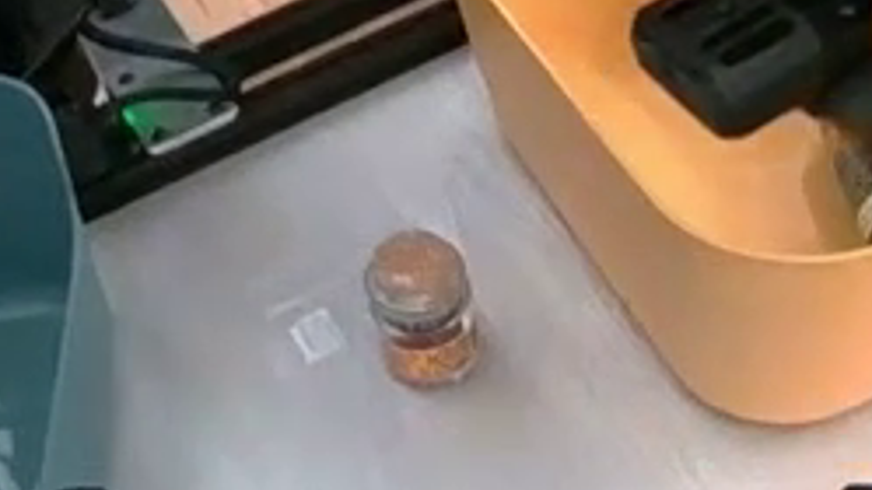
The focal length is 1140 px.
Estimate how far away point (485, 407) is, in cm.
46.1
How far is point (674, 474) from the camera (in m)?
0.427
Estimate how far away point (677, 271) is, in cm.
38.3
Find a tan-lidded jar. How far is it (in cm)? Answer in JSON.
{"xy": [414, 271], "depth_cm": 43.2}
